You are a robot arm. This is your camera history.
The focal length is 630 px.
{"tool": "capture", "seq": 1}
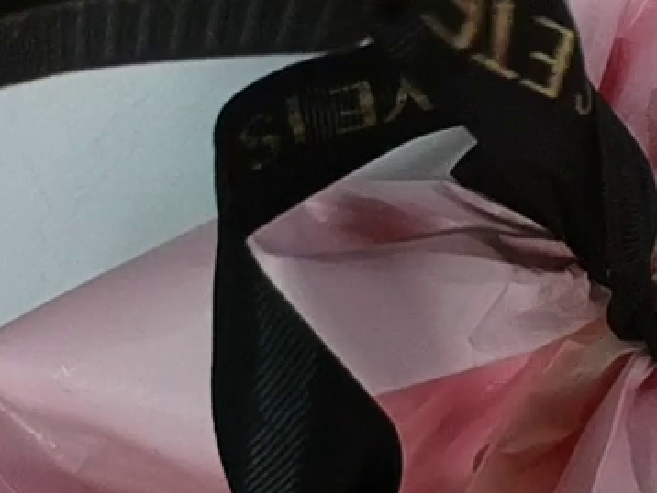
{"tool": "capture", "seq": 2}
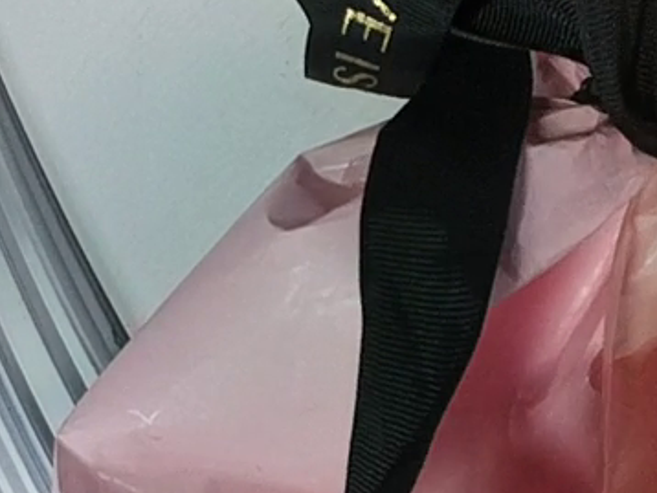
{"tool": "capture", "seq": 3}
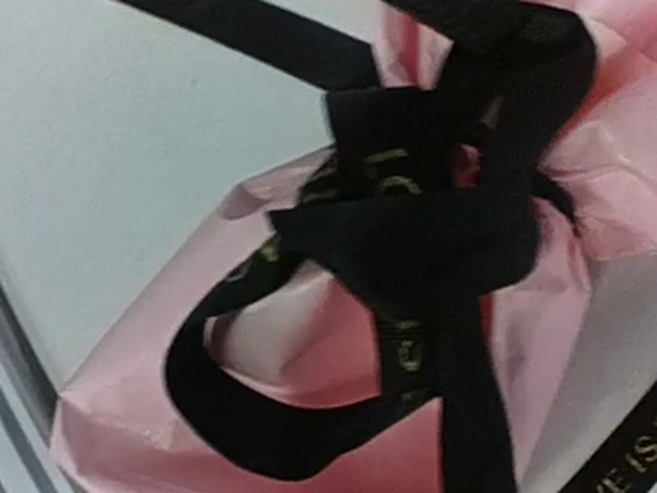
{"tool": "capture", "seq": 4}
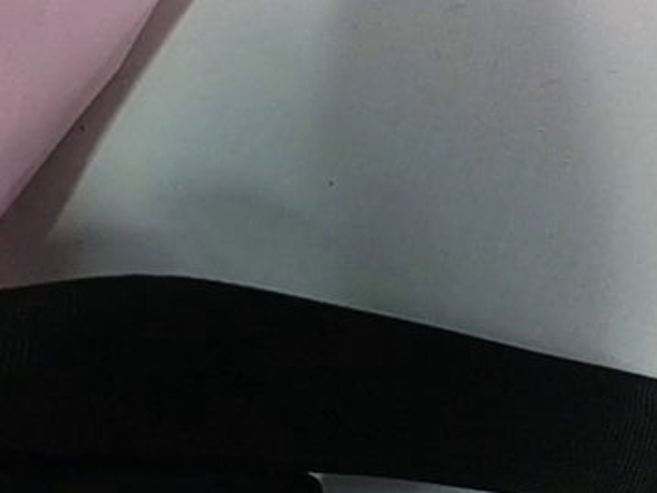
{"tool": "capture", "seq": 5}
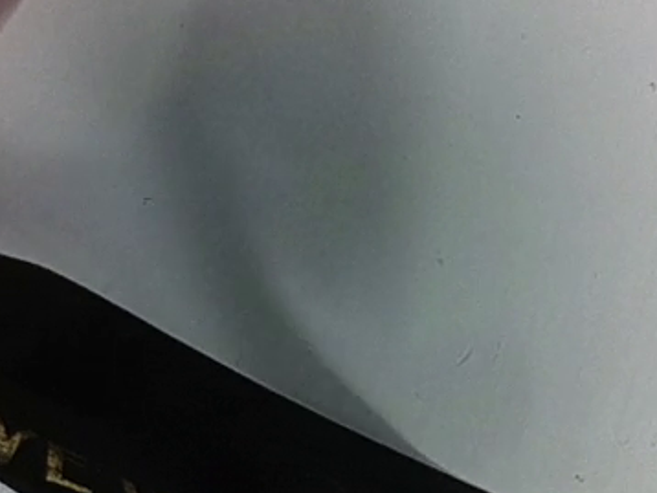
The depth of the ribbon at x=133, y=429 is 0.122 m.
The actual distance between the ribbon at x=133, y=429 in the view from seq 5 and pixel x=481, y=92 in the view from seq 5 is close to 0.105 m.
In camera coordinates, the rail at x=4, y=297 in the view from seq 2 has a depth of 0.232 m.
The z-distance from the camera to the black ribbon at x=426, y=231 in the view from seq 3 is 0.130 m.
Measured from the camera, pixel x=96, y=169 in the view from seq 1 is 0.211 m away.
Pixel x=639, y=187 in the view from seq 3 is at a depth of 0.154 m.
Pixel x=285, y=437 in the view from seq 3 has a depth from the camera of 0.161 m.
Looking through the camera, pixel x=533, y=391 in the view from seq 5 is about 0.138 m away.
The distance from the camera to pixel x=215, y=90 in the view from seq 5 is 0.130 m.
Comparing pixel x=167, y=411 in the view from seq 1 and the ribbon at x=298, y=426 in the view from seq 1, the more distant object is pixel x=167, y=411 in the view from seq 1.
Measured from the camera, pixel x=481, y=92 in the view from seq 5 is 0.138 m away.
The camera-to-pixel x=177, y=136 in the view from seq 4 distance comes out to 0.108 m.
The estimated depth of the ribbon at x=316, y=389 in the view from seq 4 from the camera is 0.100 m.
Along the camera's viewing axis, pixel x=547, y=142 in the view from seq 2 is 0.095 m out.
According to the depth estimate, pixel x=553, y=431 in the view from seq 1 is 0.108 m from the camera.
